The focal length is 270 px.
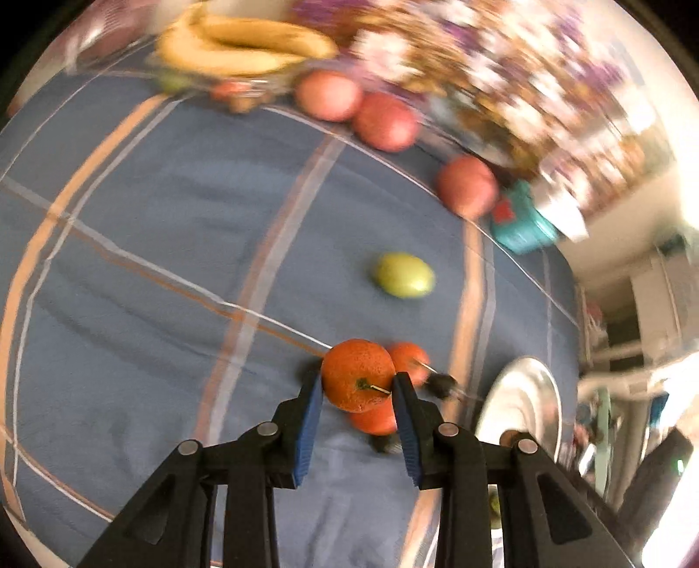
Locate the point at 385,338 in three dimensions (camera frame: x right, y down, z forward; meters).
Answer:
(0.027, 0.028, 0.229)

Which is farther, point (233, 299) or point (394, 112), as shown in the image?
point (394, 112)

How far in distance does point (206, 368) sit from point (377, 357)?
0.121 meters

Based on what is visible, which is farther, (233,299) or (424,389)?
(424,389)

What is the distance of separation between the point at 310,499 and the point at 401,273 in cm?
19.6

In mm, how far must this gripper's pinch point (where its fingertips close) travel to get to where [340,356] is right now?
16

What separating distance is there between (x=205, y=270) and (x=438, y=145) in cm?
34.3

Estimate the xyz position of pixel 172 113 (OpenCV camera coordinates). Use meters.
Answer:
(-0.195, -0.209, 0.182)

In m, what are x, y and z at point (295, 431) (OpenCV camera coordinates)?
(-0.018, 0.040, 0.078)

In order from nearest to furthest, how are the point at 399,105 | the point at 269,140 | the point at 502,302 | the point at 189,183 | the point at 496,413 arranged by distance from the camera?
the point at 189,183, the point at 269,140, the point at 399,105, the point at 496,413, the point at 502,302

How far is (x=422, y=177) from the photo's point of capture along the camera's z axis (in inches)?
12.19

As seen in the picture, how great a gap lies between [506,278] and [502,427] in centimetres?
20.3

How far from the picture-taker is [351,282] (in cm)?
22.7

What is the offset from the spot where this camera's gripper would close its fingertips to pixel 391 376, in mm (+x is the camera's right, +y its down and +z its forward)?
(18, -3, -11)

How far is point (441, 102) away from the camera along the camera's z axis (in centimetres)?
26.4

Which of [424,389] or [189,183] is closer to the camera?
[189,183]

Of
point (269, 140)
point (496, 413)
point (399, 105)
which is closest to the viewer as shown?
point (269, 140)

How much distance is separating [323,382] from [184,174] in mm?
212

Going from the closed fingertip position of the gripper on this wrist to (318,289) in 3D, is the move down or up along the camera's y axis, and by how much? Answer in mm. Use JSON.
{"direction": "up", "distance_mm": 48}

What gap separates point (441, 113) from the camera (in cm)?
27.9

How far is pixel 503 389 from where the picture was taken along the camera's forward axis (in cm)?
28.3

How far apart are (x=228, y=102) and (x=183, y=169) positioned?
9.9 cm

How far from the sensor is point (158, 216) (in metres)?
0.166

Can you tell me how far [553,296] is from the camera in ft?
1.367

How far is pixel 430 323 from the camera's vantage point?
0.833 feet

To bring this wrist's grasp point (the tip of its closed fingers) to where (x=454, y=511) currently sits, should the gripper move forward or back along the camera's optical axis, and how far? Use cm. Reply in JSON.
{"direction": "back", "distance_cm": 8.6}

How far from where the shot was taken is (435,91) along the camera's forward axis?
25.2 centimetres
